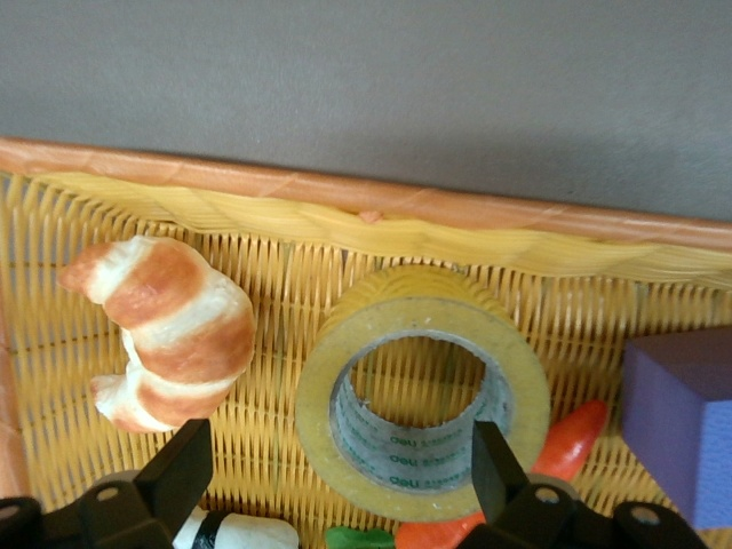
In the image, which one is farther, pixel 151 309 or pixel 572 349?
pixel 572 349

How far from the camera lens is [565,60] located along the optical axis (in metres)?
0.20

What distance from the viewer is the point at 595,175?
211 mm

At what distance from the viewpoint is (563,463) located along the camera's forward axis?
0.22 meters

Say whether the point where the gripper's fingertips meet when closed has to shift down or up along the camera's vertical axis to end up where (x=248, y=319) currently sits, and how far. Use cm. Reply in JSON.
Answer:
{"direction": "up", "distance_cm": 4.3}

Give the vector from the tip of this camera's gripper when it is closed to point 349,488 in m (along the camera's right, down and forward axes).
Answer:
(0.001, 0.035, 0.042)

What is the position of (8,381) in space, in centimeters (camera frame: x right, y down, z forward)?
(-16.0, 4.5, 19.4)

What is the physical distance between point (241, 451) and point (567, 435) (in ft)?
0.60

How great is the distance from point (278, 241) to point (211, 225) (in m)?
0.03

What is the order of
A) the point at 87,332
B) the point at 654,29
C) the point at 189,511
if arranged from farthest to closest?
the point at 87,332, the point at 654,29, the point at 189,511

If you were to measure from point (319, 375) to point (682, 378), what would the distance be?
0.15 meters

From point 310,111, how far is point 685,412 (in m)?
0.21

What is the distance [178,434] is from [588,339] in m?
0.20

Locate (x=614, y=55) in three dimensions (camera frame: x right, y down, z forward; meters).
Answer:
(0.110, -0.100, 0.197)

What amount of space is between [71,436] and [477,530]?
22.7 cm

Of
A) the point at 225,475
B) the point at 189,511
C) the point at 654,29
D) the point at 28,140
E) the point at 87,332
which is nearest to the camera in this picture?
the point at 189,511

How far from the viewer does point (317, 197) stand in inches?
6.36

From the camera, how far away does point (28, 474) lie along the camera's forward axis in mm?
210

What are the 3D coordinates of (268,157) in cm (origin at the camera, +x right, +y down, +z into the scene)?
(-5.0, -6.0, 21.9)

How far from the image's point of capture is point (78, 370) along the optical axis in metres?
0.22

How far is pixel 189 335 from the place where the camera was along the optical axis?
0.19 meters

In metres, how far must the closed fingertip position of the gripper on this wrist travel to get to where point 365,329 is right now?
0.05

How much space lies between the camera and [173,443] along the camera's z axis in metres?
0.13

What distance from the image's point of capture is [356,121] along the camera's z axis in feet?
0.69

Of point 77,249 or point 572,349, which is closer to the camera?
point 77,249

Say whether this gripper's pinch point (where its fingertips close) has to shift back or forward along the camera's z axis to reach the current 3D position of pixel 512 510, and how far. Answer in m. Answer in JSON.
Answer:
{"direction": "back", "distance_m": 0.065}

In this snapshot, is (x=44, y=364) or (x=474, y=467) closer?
(x=474, y=467)
